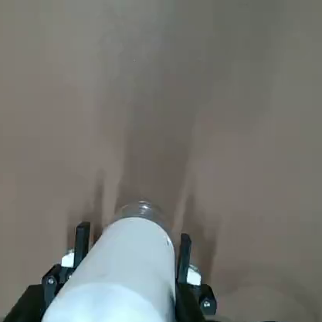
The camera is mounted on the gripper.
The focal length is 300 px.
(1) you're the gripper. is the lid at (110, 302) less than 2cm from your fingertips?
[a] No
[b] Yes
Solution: [a]
